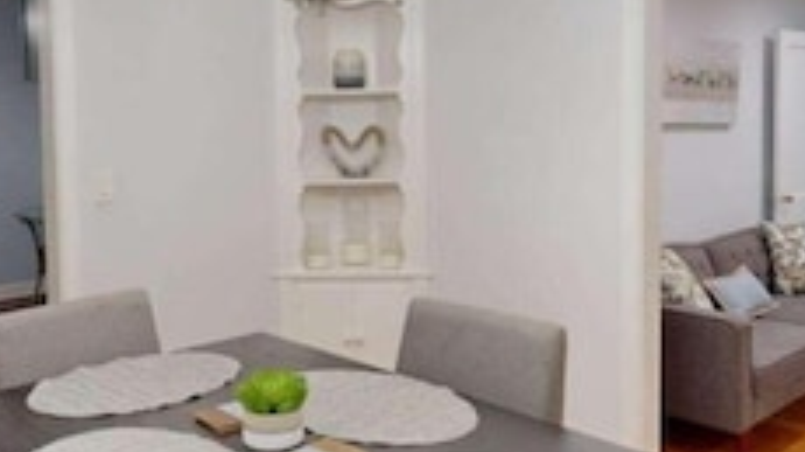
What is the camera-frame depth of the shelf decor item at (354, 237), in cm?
373.1
